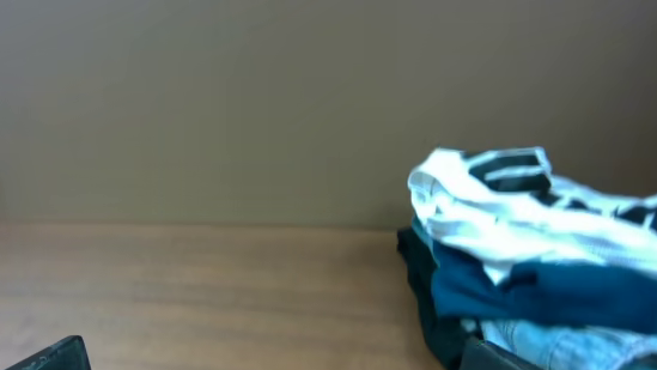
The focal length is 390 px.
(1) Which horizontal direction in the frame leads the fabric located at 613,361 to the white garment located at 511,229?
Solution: Left.
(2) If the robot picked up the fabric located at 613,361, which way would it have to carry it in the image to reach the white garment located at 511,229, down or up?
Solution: Up.
